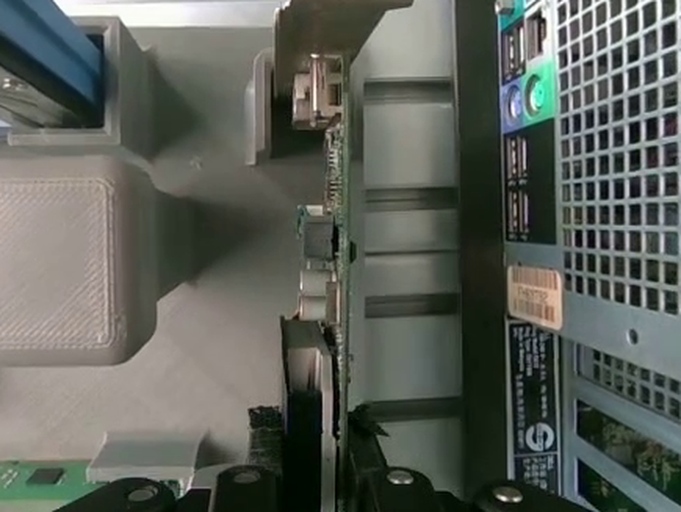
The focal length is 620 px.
**Question:** Please tell me the depth of the surface at (378, 102) as seen from the camera. I need it in millimeters.
**Answer:** 230

**Question:** Does the gpu located at (307, 478) lie farther from the camera than the surface at (190, 257)?
**Answer:** Nope

**Question:** Please tell me the depth of the surface at (539, 453) as seen from the camera. I need it in millimeters.
**Answer:** 226

**Question:** What is the direct line distance between the gpu located at (307, 478) and the surface at (539, 453) (millimeters)?
**Answer:** 123

**Question:** Can you tell how far the surface at (450, 295) is from the camera (millimeters)?
**Answer:** 236

**Question:** How far away from the viewer does the surface at (270, 302) sit (millimeters)?
**Answer:** 223

**Question:** From the camera's point of view, is the surface at (550, 454) more than 97 millimetres away?
**Answer:** Yep

**Question:** What's the depth of the surface at (227, 198) in this frame (millimeters)?
**Answer:** 219

